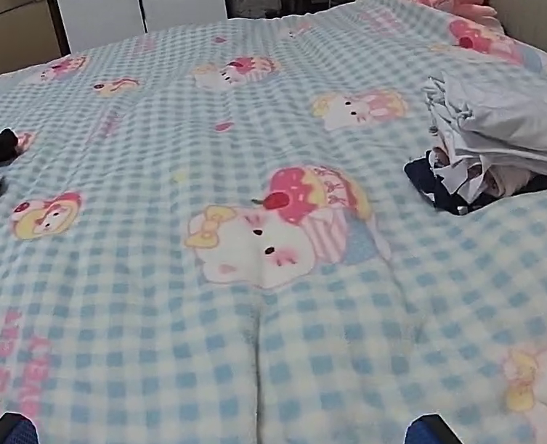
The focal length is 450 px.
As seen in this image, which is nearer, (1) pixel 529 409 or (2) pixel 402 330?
(1) pixel 529 409

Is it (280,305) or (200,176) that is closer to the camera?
(280,305)

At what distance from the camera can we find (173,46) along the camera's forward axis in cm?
116.5

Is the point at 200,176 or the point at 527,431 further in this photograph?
the point at 200,176

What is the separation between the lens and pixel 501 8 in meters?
0.834

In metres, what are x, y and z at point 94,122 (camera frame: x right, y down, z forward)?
(-0.341, -0.204, 0.806)

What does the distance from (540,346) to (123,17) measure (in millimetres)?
2112

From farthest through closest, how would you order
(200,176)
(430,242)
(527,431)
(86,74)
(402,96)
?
(86,74)
(402,96)
(200,176)
(430,242)
(527,431)

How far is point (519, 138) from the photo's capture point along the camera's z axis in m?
0.384

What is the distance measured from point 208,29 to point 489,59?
830 mm

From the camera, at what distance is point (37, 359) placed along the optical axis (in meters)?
0.331

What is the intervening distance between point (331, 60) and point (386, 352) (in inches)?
28.65

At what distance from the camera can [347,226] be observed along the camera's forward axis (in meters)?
0.426

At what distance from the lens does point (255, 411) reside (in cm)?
27.2

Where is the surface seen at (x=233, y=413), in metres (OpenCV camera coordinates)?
(-0.024, 0.125, 0.271)

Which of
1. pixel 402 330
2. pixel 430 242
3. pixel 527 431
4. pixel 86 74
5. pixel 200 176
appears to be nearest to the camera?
pixel 527 431

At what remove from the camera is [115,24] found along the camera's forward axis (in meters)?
1.885

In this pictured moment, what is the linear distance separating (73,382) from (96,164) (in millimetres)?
411

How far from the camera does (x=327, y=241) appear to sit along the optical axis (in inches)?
16.70

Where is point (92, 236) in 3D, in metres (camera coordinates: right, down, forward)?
(-0.201, 0.013, 0.470)

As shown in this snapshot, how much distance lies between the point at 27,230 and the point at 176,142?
0.852 feet

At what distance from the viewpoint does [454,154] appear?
1.378 feet

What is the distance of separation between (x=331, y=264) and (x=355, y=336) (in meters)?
0.094
